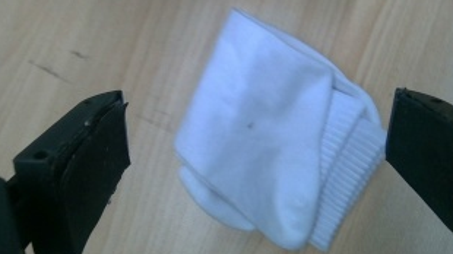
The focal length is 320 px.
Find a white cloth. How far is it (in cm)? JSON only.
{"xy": [281, 137], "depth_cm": 17.1}
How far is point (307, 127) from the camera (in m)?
0.17
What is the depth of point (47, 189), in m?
0.06
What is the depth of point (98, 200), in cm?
7.5
